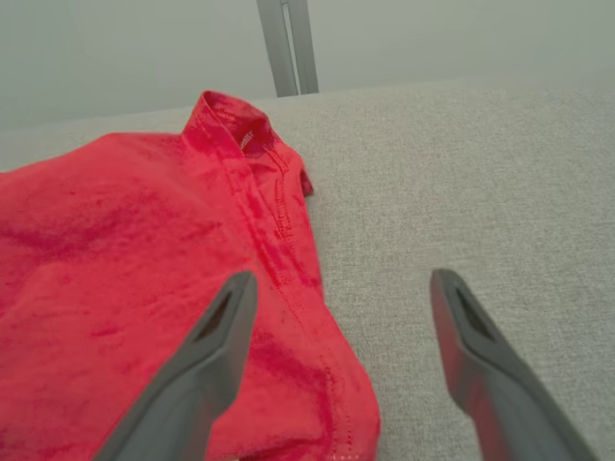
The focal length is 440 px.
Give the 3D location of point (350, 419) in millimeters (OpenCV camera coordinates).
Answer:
(16, 68, 154)

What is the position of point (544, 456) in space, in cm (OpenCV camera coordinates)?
(3.5, 3.3, 6.1)

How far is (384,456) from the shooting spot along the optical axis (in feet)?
0.553

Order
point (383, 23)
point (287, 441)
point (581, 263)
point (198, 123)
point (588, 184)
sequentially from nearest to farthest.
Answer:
1. point (287, 441)
2. point (581, 263)
3. point (588, 184)
4. point (198, 123)
5. point (383, 23)

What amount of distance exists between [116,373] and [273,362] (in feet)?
0.234

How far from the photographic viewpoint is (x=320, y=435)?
15.7 centimetres

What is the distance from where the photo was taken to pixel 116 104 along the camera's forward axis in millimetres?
790

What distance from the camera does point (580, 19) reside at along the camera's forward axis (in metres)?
0.654

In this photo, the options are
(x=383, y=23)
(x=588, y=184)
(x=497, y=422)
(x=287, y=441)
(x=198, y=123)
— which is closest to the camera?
(x=497, y=422)

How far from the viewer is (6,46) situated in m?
0.738

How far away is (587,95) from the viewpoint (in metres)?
0.372

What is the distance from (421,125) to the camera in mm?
358

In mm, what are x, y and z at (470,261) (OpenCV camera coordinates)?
(88, 17, 232)

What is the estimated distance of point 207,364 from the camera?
0.080 m

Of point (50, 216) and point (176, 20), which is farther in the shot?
point (176, 20)

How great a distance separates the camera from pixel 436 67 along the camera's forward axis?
0.718 metres

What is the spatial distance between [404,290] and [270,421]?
9.6 centimetres

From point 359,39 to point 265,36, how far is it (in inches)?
5.87

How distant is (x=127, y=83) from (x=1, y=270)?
24.71 inches

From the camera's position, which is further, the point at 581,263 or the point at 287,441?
the point at 581,263

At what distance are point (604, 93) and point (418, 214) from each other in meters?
0.246

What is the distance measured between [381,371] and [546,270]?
104mm

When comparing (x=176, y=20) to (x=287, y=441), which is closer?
(x=287, y=441)
